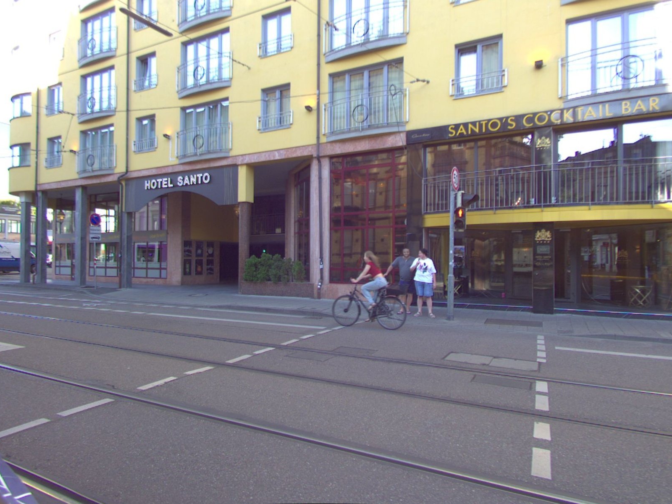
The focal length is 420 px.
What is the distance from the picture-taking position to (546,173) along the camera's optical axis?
1122cm

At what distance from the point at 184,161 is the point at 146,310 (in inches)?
280

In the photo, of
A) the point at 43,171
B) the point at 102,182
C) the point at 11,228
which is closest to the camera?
the point at 102,182

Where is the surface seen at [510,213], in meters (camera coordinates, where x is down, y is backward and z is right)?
(-0.99, -11.32, 4.61)

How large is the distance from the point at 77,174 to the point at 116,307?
438 inches

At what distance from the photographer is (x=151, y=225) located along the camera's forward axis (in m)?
22.5

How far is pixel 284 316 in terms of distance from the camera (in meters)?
11.5

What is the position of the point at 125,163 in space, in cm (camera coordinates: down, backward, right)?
(-397, -1890, -968)

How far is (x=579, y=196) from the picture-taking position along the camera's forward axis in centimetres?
1071

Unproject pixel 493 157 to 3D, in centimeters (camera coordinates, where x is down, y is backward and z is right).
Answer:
(-269, -1243, 460)

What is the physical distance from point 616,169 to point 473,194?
4.02 metres

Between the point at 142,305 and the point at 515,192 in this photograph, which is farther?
the point at 142,305

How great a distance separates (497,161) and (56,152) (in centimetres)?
2164

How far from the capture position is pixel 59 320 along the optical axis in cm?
995

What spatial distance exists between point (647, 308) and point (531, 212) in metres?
3.88

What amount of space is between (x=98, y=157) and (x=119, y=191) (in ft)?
10.8

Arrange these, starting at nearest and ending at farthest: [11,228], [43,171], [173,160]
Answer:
1. [173,160]
2. [43,171]
3. [11,228]

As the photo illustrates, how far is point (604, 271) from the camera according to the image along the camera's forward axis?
58.4 feet

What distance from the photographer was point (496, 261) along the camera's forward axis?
2634 cm

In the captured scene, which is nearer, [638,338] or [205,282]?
[638,338]

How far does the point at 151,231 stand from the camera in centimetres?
2246

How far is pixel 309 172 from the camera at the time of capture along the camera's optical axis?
1580 centimetres

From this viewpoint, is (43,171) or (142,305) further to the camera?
(43,171)
